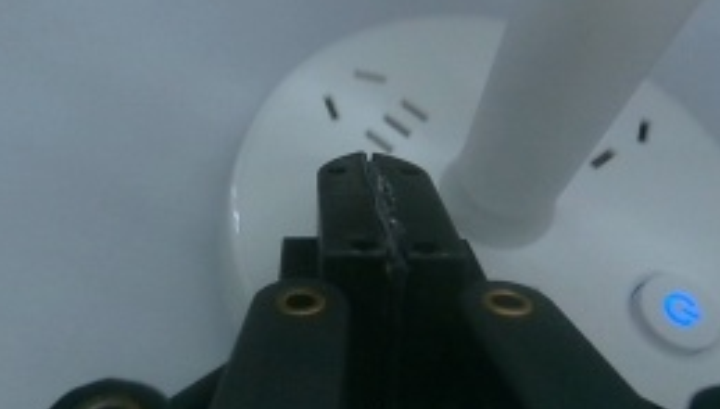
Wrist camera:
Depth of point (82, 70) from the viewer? Approx. 0.176 m.
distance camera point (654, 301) Approx. 0.121 m.
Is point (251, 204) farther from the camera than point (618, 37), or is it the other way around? Point (251, 204).
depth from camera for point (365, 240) Approx. 0.081 m.
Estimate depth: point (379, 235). Approx. 0.082 m.
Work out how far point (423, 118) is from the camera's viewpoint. Approx. 0.140 m.
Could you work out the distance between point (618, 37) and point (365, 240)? Approx. 0.041 m.
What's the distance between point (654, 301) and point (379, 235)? Approx. 0.067 m.
